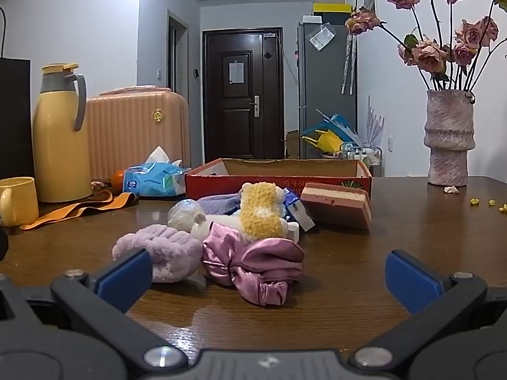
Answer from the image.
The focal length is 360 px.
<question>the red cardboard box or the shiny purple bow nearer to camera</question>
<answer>the shiny purple bow</answer>
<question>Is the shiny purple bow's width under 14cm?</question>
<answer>yes</answer>
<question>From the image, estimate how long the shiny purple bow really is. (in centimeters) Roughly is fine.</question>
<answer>roughly 10cm</answer>
